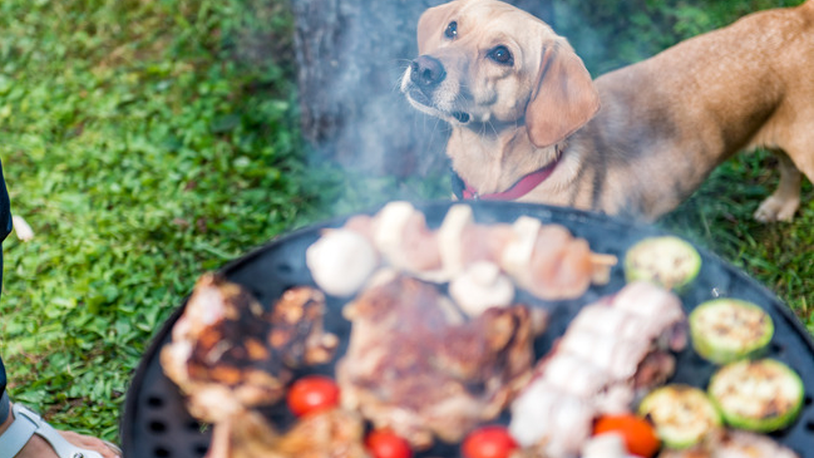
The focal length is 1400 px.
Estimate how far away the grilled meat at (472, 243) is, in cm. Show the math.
Edges: (306, 252), (616, 258)
Actual size ≈ 23.1 cm
Apparent size = sqrt((616 - 306)^2 + (258 - 252)^2) = 310 px
Depth = focal length * actual size / apparent size = 1400 * 23.1 / 310 = 104.3 cm
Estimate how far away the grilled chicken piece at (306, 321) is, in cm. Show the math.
Edges: (299, 286), (299, 367)
Actual size ≈ 5.8 cm
Apparent size = 367 - 286 = 81 px
Depth = focal length * actual size / apparent size = 1400 * 5.8 / 81 = 100.2 cm
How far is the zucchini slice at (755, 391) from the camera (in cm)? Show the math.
Edges: (707, 393), (804, 393)
Actual size ≈ 6.6 cm
Apparent size = 804 - 707 = 97 px
Depth = focal length * actual size / apparent size = 1400 * 6.6 / 97 = 95.3 cm
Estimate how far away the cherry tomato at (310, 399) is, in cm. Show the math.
Edges: (286, 396), (340, 396)
Actual size ≈ 3.7 cm
Apparent size = 340 - 286 = 54 px
Depth = focal length * actual size / apparent size = 1400 * 3.7 / 54 = 95.9 cm
